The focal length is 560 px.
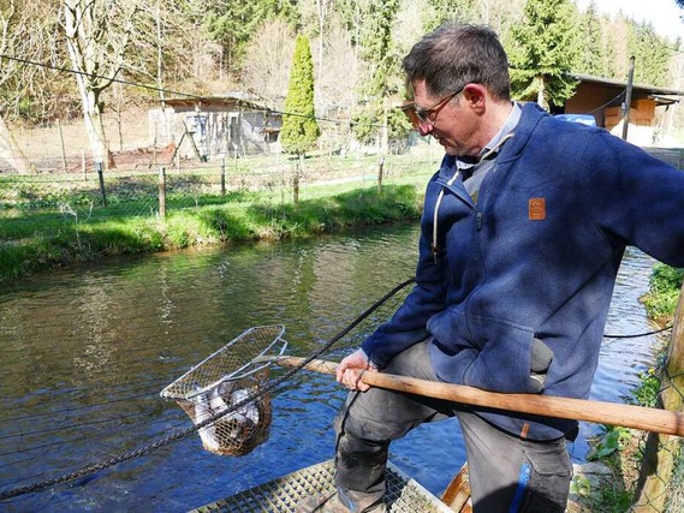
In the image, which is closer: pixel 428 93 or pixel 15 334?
pixel 428 93

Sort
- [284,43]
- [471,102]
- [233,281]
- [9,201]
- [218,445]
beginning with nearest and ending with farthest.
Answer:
[471,102]
[218,445]
[233,281]
[9,201]
[284,43]

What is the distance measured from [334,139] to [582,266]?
115 ft

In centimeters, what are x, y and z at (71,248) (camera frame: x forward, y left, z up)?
(1128, 549, 17)

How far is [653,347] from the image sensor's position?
722 cm

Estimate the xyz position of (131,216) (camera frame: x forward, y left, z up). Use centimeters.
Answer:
(1319, 499, 94)

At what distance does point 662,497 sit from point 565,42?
29.5 meters

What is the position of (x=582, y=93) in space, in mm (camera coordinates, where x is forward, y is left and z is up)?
(33266, -14406, 9796)

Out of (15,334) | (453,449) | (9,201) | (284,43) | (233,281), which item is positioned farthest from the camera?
(284,43)

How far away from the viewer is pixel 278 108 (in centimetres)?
3794

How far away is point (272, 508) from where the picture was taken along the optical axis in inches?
130

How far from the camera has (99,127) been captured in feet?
80.8

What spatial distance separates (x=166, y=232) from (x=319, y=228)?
13.8 feet

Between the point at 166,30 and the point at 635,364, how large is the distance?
26058mm

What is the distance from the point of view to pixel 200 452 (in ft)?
15.8

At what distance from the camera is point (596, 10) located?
73.7 meters

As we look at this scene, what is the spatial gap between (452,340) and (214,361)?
2981 millimetres

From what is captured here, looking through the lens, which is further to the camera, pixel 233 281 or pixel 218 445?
pixel 233 281

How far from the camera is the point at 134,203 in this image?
15.2 metres

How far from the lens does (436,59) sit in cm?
194

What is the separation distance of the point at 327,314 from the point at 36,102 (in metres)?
27.9

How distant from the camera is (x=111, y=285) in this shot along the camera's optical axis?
10020 millimetres

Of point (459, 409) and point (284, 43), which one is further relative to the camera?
point (284, 43)
